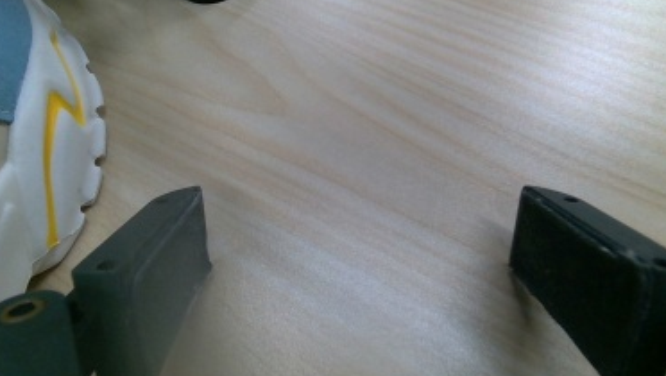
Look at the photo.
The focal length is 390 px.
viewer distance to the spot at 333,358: 9 cm.
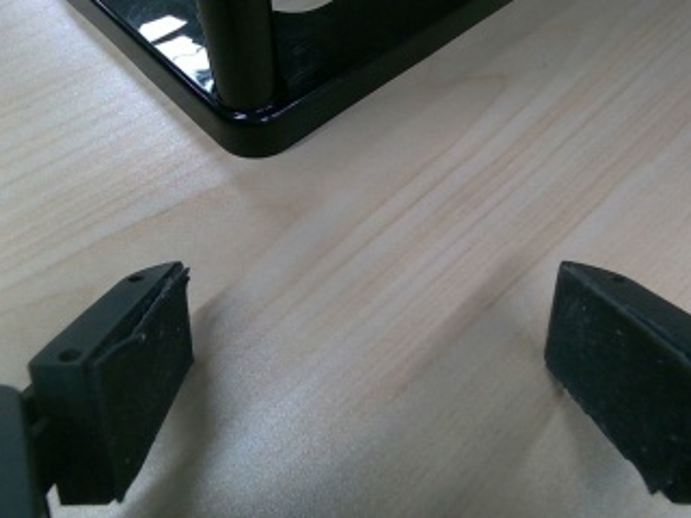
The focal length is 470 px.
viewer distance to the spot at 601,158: 13 cm.
